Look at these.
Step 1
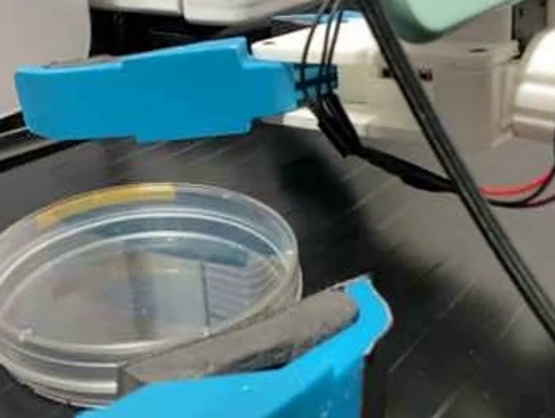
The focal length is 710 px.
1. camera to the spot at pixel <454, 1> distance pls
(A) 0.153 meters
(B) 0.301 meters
(A)
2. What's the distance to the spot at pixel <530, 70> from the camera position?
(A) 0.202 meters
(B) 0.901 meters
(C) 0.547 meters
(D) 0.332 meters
(A)
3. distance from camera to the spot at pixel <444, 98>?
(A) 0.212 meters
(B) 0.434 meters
(A)
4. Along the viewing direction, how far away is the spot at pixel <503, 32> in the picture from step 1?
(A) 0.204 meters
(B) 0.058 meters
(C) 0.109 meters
(A)
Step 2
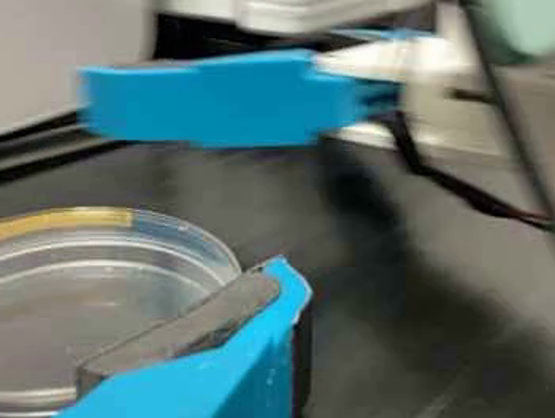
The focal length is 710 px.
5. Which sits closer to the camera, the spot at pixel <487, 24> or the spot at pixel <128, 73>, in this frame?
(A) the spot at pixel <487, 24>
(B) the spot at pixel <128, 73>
(A)
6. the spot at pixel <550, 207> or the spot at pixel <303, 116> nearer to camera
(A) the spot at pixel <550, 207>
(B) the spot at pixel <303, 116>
(A)
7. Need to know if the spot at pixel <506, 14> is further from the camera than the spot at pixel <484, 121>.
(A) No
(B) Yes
(A)
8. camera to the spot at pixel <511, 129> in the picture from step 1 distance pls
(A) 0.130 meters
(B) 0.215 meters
(B)
